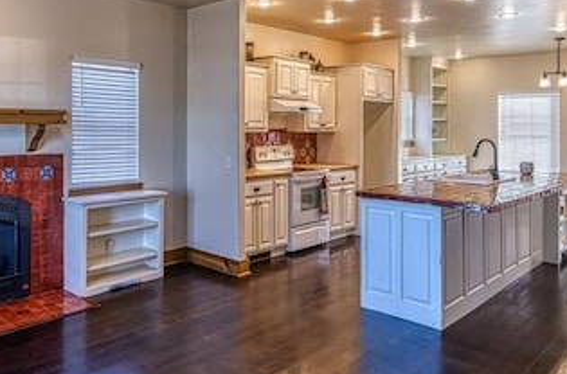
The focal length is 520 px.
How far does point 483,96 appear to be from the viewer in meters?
10.0

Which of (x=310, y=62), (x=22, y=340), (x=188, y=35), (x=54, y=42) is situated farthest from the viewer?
(x=310, y=62)

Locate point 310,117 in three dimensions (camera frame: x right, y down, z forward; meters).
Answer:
(0.32, -0.93, 7.00)

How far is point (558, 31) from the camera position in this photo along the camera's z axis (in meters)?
7.30

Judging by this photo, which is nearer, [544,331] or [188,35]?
[544,331]

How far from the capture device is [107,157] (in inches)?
190

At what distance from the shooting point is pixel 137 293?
465cm

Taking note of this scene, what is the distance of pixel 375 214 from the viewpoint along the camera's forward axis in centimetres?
452

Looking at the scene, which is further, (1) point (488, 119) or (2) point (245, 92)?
(1) point (488, 119)

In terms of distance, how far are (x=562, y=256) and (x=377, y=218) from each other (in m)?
3.02

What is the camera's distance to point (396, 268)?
446cm

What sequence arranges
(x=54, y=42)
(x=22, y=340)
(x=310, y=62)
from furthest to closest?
(x=310, y=62) → (x=54, y=42) → (x=22, y=340)

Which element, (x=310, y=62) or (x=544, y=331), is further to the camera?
(x=310, y=62)

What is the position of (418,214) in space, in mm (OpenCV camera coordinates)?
(972, 180, 4276)

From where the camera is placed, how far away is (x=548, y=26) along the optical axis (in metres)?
6.90

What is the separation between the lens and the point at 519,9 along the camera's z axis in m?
5.91

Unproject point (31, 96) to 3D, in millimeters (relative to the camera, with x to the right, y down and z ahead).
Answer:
(-2149, -762, 4115)

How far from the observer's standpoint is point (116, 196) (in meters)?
4.66

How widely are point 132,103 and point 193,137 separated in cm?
78

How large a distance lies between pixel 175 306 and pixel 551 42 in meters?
6.92

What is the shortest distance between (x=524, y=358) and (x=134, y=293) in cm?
292

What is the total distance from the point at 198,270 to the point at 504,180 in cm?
316

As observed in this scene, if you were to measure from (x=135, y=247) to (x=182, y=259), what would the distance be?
0.69 m
